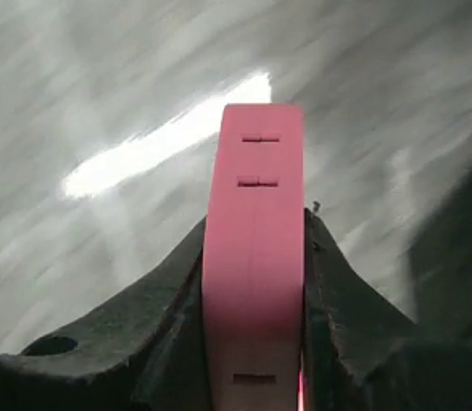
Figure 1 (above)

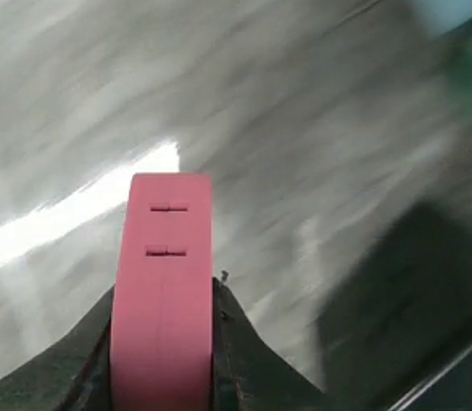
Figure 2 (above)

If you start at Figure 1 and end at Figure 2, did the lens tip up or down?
up
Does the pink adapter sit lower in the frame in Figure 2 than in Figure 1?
yes
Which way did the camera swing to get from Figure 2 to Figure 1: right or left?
left
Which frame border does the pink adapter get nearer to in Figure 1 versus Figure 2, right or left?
right
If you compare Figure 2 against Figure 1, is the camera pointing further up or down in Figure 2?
up
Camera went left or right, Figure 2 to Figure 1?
left
